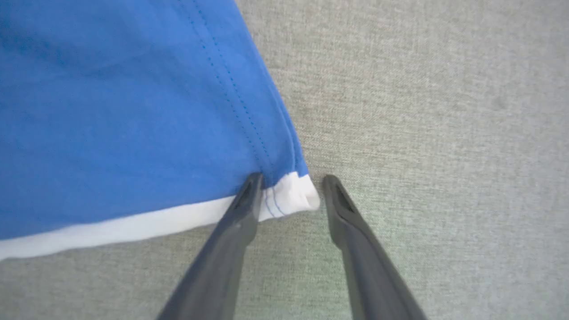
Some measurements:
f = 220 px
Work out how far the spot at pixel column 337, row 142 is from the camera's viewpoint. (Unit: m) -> 0.103
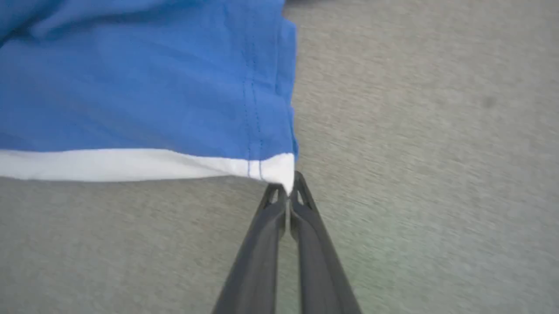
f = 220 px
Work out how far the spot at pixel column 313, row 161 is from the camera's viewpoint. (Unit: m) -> 0.122
